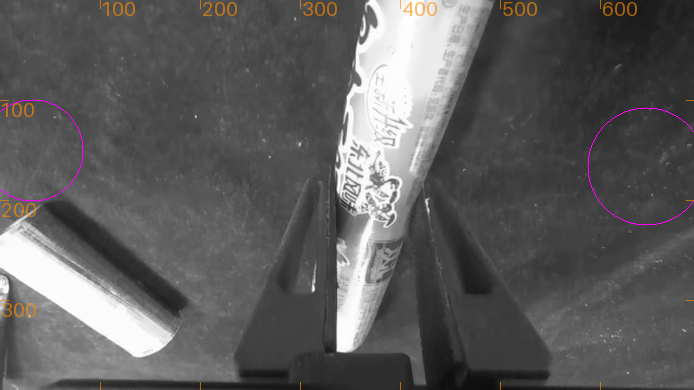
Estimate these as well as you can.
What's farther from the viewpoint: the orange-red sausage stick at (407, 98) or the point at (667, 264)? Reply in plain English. It's the point at (667, 264).
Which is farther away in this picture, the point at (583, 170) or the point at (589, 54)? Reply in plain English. the point at (583, 170)
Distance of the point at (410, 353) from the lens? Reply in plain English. 0.199 m or so.
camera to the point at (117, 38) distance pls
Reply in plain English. The point at (117, 38) sits about 0.100 m away.
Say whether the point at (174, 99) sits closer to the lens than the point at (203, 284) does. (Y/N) Y
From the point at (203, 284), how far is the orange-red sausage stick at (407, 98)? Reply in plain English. Approximately 0.137 m.
